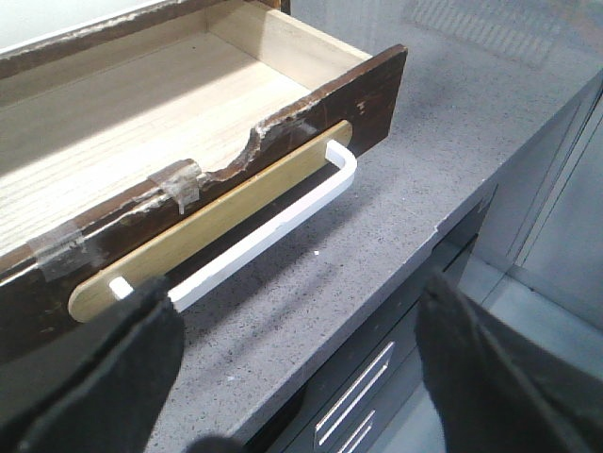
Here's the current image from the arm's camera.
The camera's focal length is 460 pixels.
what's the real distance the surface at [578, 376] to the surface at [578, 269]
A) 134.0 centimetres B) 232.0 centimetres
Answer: A) 134.0 centimetres
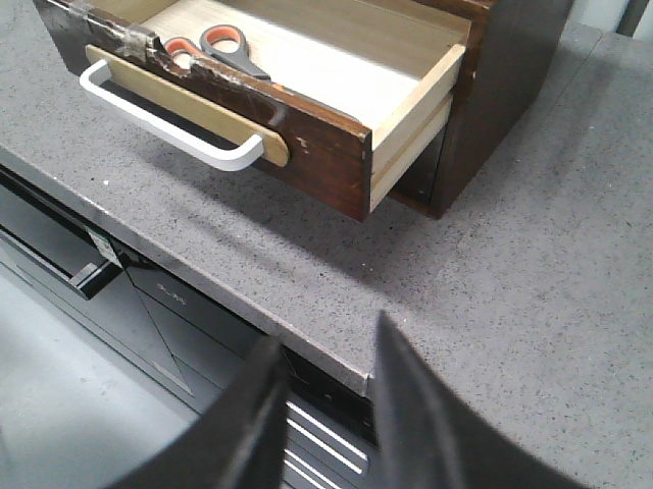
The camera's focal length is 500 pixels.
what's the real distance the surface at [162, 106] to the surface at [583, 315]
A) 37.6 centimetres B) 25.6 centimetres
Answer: A) 37.6 centimetres
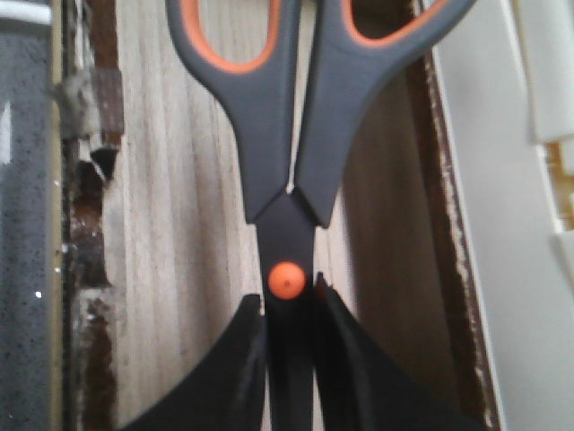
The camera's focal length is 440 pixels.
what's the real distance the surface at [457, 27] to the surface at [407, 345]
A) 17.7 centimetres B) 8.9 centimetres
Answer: A) 17.7 centimetres
